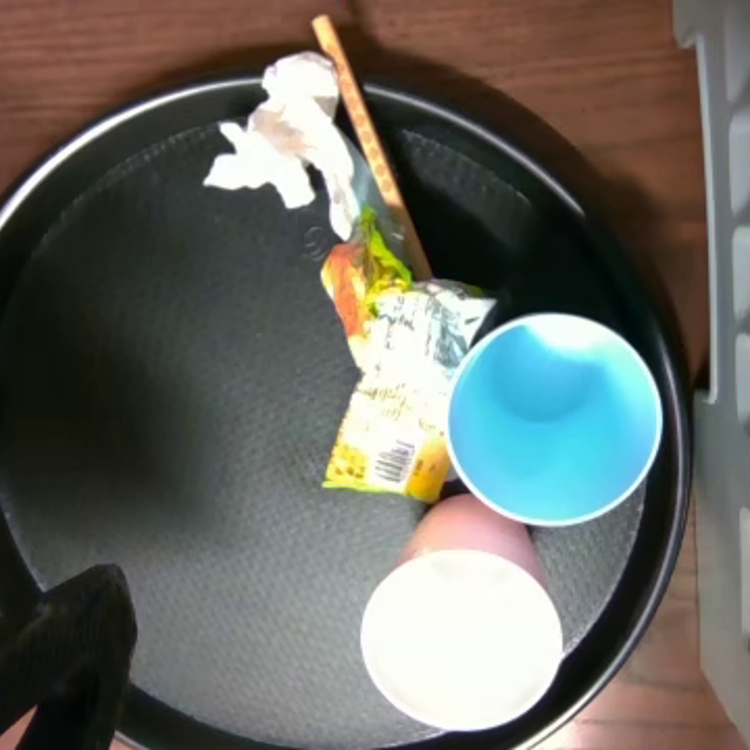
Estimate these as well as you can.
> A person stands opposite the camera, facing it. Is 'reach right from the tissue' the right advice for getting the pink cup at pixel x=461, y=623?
No.
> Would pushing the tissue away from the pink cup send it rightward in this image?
No.
